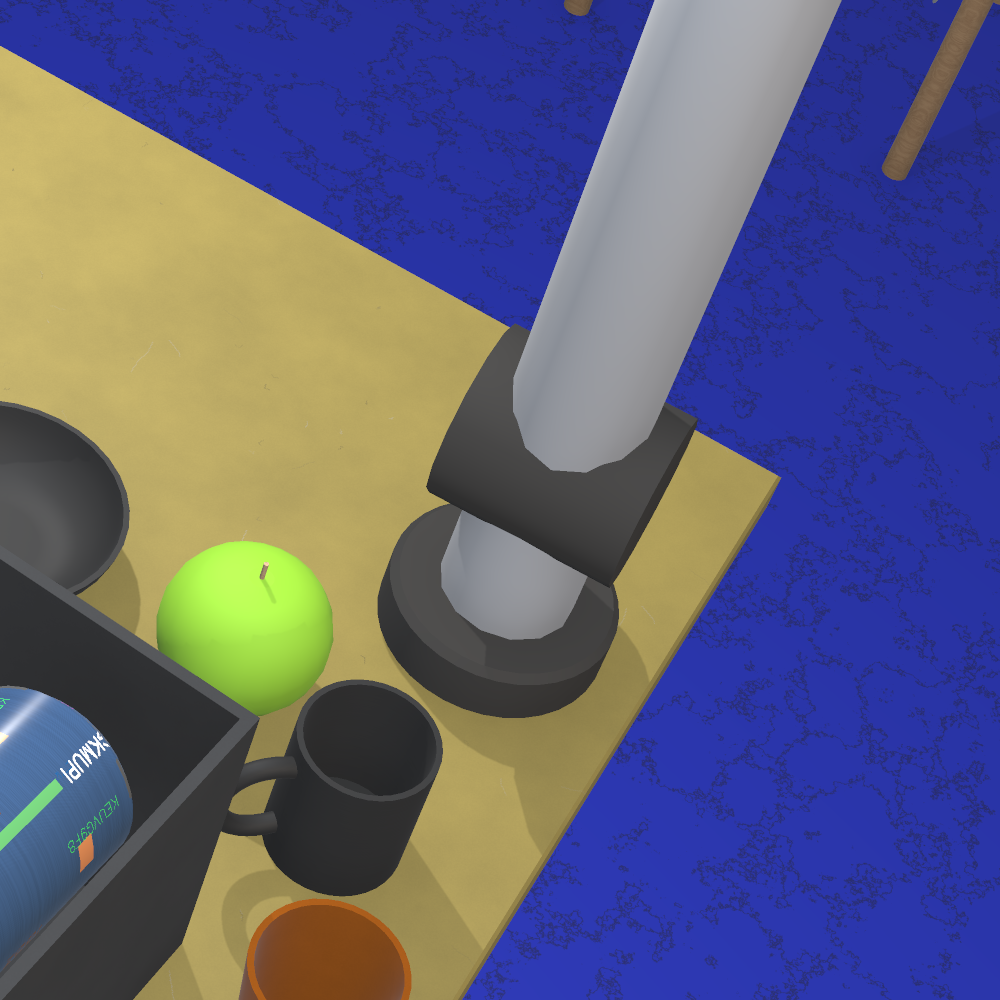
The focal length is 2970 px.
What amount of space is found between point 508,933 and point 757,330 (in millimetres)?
788

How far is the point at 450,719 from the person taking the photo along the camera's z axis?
146.3 cm

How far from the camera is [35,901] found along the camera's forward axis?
3.835 feet

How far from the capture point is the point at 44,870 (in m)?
1.17

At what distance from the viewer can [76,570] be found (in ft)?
4.75

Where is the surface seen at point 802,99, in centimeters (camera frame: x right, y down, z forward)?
(32.2, -42.6, 316.2)

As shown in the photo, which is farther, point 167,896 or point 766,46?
point 167,896

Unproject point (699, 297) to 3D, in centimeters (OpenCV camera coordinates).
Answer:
(8.6, -8.8, 128.7)

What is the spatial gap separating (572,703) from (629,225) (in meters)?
0.33

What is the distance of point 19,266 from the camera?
1.59m

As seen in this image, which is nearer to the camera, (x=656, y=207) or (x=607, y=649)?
(x=656, y=207)

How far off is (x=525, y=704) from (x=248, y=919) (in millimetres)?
190

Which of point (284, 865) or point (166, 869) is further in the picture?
point (284, 865)

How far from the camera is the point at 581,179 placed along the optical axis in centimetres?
297.8

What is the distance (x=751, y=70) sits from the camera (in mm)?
1169

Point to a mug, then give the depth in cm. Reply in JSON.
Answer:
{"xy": [334, 818], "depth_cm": 133.4}

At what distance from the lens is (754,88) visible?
1.18m

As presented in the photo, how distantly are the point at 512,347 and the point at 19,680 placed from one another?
283mm
